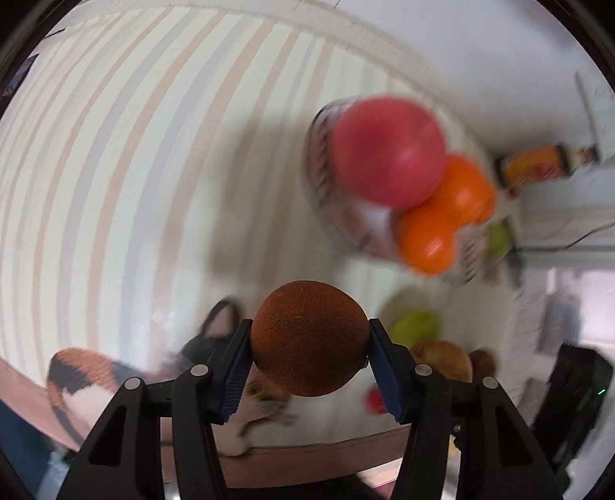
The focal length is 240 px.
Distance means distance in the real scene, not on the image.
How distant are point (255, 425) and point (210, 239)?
0.547 feet

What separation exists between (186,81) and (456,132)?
0.371m

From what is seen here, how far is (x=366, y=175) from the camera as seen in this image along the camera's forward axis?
15.9cm

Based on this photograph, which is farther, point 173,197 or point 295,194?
point 295,194

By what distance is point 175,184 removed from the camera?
0.511 ft

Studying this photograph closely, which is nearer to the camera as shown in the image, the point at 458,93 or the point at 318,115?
the point at 318,115

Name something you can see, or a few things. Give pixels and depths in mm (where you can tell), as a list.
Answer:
- patterned plate (319, 179): 188 mm
- yellow-labelled bottle (534, 167)
- green fruit (416, 325): 208 mm
- red apple (388, 149): 143 mm

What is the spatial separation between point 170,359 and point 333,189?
18.6 cm

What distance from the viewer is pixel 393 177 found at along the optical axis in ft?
0.488

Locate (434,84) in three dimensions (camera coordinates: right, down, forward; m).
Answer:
(0.179, -0.236, 0.243)

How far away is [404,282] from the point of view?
23.1cm

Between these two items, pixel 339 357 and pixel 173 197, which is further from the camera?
pixel 173 197

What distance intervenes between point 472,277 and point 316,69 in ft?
1.036

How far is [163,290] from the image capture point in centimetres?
15.0

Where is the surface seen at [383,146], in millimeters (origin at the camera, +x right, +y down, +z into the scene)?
(51, -70, 145)

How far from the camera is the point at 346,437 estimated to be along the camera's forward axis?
0.202 metres

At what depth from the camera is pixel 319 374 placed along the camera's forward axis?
0.089 m

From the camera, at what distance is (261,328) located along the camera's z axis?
0.094m
